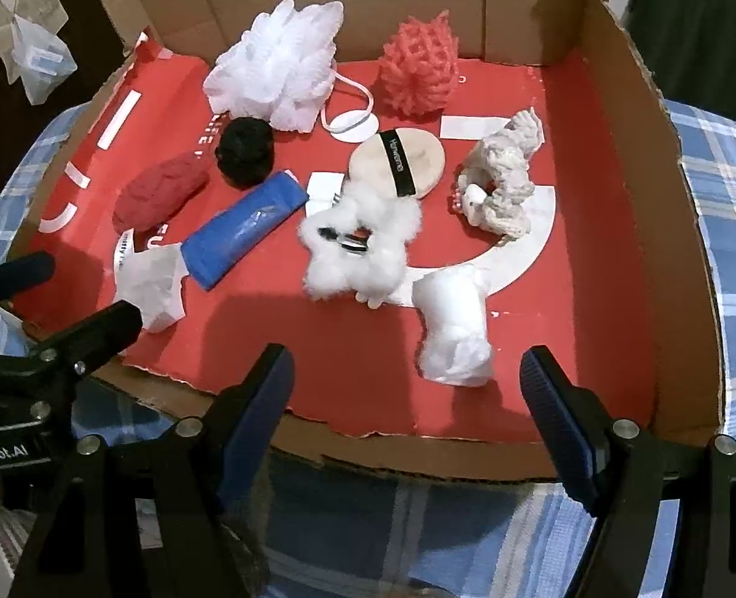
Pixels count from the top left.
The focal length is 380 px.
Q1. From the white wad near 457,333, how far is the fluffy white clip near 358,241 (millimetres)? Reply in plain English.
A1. The straight-line distance between the white wad near 457,333 and the fluffy white clip near 358,241 is 67 mm.

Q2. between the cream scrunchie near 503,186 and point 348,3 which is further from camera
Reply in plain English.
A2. As for the cream scrunchie near 503,186 and point 348,3, the farther away is point 348,3.

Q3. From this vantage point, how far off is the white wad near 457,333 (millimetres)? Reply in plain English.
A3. The distance from the camera to the white wad near 457,333 comes out to 145 mm.

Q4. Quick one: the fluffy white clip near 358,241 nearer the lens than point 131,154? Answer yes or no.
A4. Yes

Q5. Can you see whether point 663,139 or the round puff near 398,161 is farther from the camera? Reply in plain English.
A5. Between point 663,139 and the round puff near 398,161, the object deeper in the scene is the round puff near 398,161.

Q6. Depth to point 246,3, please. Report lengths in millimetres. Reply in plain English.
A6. Point 246,3 appears at a camera distance of 215 mm.

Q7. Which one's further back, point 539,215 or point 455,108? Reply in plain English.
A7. Of point 539,215 and point 455,108, the camera is farther from point 455,108.

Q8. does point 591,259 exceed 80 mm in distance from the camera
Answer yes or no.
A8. Yes

